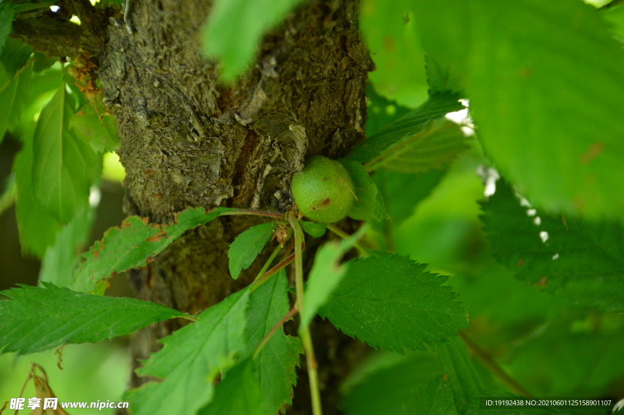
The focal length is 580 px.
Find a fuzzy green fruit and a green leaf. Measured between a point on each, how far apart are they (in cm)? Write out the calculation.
Fuzzy green fruit: at (323, 189), depth ~ 14.5 cm
Green leaf: at (135, 244), depth ~ 16.0 cm
Offset in the image plane ~ 5.3 cm
Depth offset = 16.0 - 14.5 = 1.5 cm
Distance = sqrt(offset in the image plane**2 + depth offset**2) = sqrt(5.3**2 + 1.5**2) = 5.5 cm
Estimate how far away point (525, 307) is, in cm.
23.6
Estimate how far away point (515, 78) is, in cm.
10.0
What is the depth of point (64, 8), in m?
0.152
